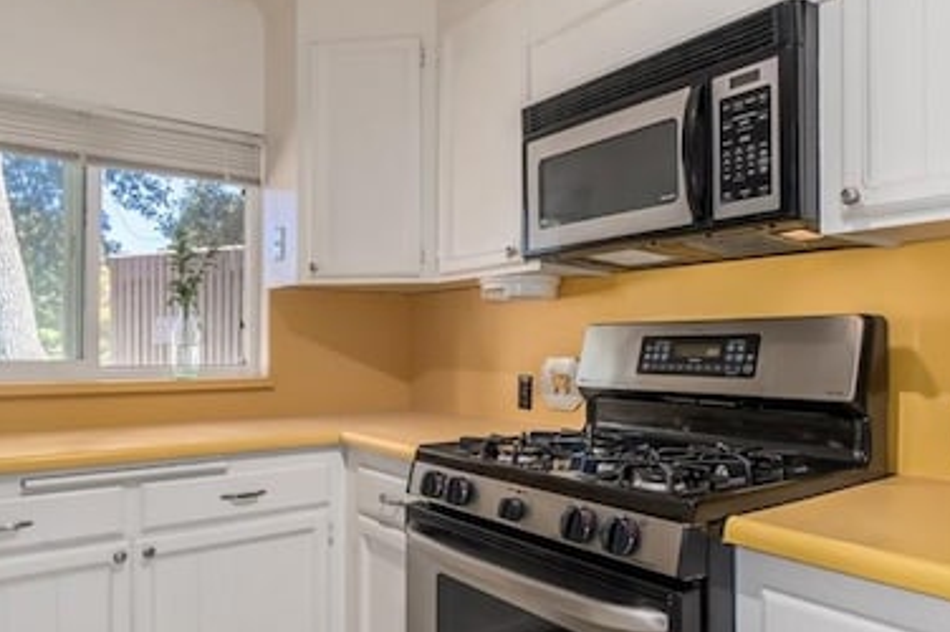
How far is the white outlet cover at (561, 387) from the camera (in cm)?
233.8
